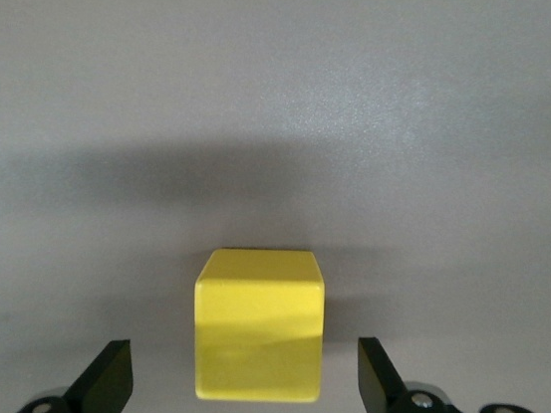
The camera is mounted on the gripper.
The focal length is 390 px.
1. Compute the depth of pixel x=549, y=8 in camera coordinates. Answer in inches.
Roughly 7.0in.
2. distance camera pixel x=204, y=107
Answer in inches.
Roughly 7.2in.
3. Please report the distance between the lens and pixel x=459, y=86. Answer in inches.
Roughly 7.1in.
4. What's the depth of pixel x=340, y=54 in this frame, in inches?
Roughly 7.1in.
